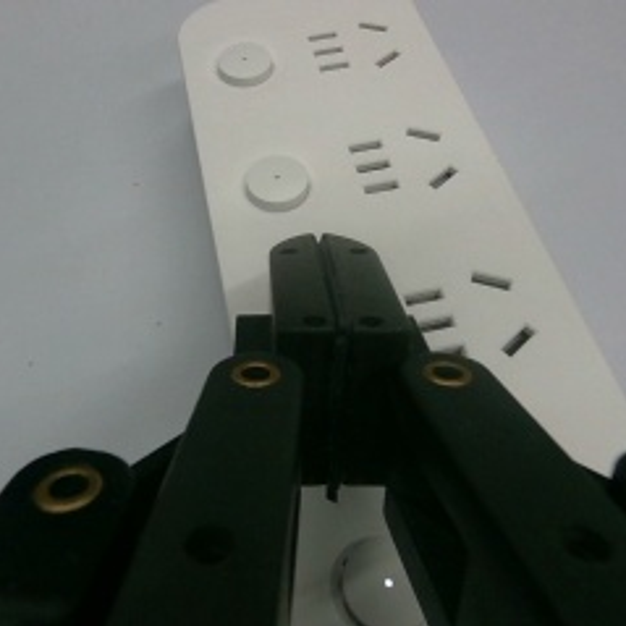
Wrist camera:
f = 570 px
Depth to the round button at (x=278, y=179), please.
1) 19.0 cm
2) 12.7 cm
2)
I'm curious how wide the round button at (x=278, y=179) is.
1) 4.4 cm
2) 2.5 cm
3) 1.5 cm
3)
